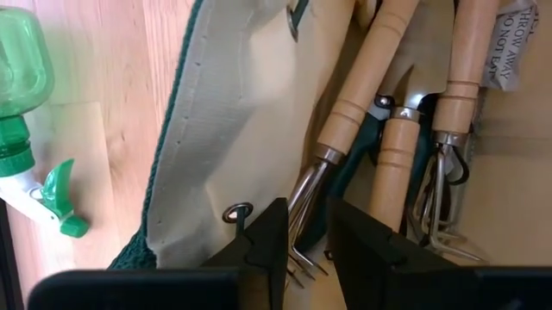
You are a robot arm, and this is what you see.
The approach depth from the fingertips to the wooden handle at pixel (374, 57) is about 0.041m.
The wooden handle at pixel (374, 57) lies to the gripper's right.
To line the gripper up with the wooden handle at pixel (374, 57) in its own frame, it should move 0.034m right and 0.055m up.
